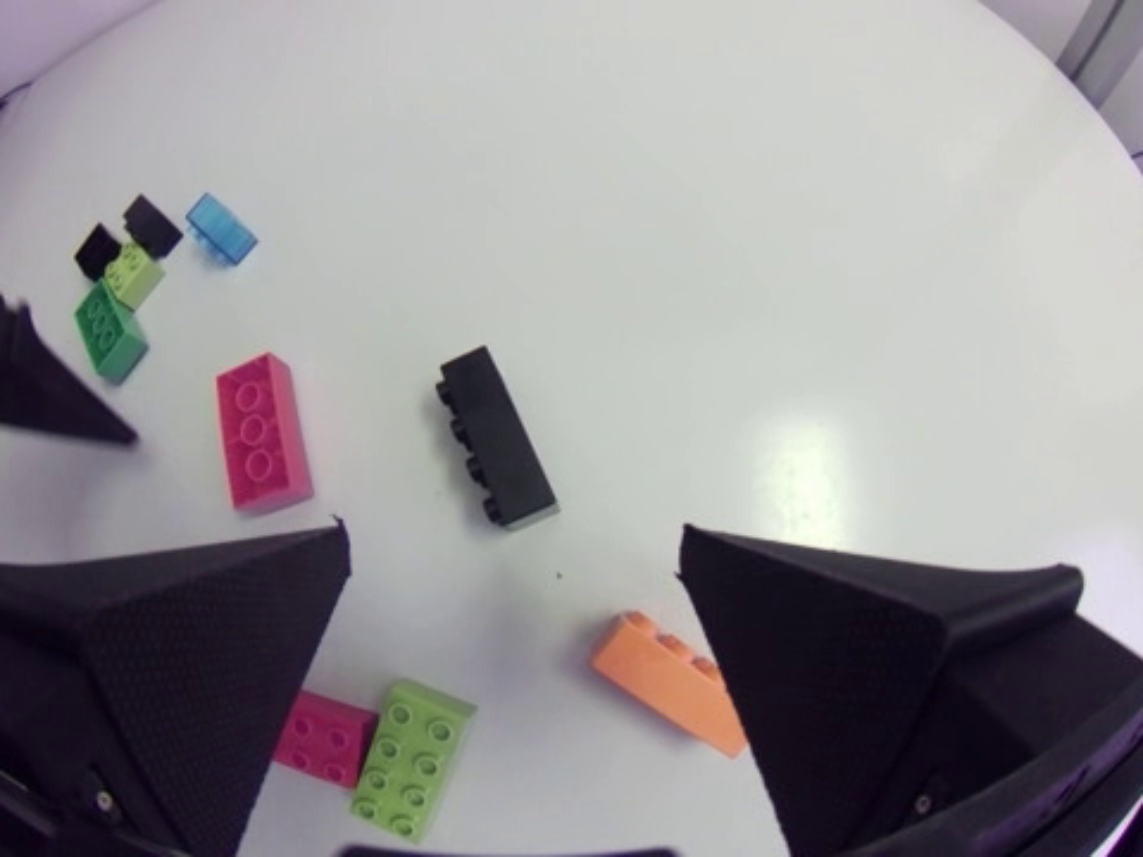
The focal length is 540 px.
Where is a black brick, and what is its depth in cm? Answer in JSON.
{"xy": [496, 434], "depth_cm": 18.7}
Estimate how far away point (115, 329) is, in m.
0.246
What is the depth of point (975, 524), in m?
0.178
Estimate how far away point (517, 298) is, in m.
0.235
